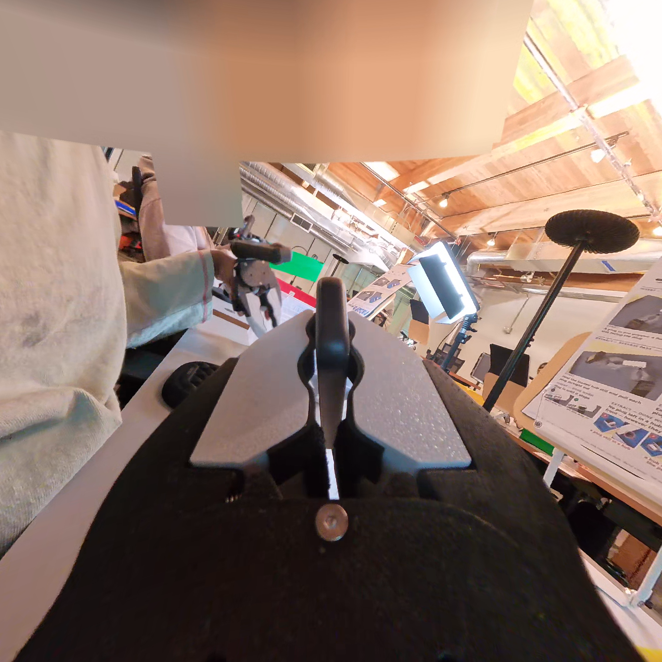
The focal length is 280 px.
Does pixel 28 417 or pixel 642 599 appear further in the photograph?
pixel 642 599

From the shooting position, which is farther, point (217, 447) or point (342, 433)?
point (342, 433)

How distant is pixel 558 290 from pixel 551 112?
1.89 m

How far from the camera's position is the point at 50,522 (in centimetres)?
14.8

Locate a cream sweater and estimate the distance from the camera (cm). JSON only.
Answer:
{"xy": [53, 286], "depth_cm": 17.8}

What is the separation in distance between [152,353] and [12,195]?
302 millimetres

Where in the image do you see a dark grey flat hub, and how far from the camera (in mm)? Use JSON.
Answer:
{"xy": [331, 297], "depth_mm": 107}

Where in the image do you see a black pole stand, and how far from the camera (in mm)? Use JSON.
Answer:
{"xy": [591, 232], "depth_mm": 1487}

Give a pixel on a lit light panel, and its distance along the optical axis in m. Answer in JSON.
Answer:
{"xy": [444, 283], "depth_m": 0.936}

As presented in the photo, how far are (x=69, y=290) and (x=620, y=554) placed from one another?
307.1 cm

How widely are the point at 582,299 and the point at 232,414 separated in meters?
5.99

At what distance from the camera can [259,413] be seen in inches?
2.97

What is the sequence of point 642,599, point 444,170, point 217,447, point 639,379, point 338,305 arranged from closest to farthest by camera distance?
point 217,447, point 338,305, point 642,599, point 639,379, point 444,170

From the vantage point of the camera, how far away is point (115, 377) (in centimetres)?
23.5

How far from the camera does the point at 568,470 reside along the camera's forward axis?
1359 mm

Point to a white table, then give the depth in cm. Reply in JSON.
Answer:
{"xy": [89, 483], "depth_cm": 17.6}

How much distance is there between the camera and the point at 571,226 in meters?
1.52

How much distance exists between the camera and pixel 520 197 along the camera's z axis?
383.4 centimetres

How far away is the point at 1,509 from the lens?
5.33 inches

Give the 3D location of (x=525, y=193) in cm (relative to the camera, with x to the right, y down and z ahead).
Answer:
(262.2, -184.3, 373.5)

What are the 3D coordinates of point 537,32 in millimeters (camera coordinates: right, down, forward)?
(1546, -2243, 2085)

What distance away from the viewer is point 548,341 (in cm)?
451.5

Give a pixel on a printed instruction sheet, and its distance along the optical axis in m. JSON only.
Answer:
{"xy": [609, 376], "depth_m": 0.463}
